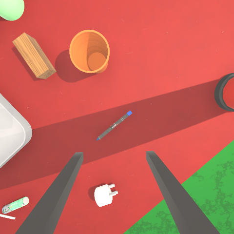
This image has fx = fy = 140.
Q1. Okay, how far behind the block @ (x=34, y=56) does point (x=225, y=198) sit? Roughly is fine. Write numbers in words.
A1. eighty-one centimetres

Q2. Report the depth value at the cup @ (x=89, y=52). Roughly is fine. Write numbers in words.
A2. thirty-one centimetres

Q3. Say the depth of the battery @ (x=15, y=205). Roughly is fine. Write numbers in words.
A3. thirty-eight centimetres

Q4. For this image, is the camera closer to point (x=10, y=226) or not, when compared with the charger @ (x=104, y=195)? (yes/no)
A4. no

Q5. Depth to point (x=209, y=19), please. Roughly is fine. Write numbers in words.
A5. thirty-two centimetres

Q6. Point (x=125, y=159) or point (x=123, y=36): which one is farther away from the camera?
A6. point (x=125, y=159)

